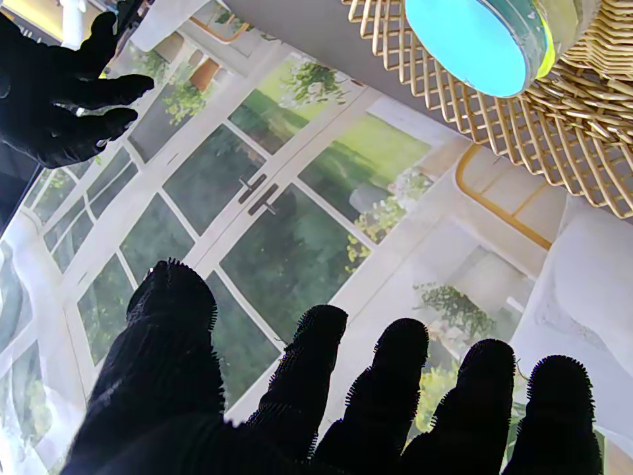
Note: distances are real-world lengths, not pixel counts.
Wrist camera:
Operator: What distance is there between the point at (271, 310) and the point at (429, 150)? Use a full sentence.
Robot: The point at (271, 310) and the point at (429, 150) sit about 35.5 centimeters from each other.
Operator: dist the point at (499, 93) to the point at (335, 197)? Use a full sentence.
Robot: The real-world distance between the point at (499, 93) and the point at (335, 197) is approximately 40.1 centimeters.
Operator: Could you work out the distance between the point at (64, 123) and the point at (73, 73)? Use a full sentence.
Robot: Measured point to point, the point at (64, 123) and the point at (73, 73) are 4.3 centimeters apart.
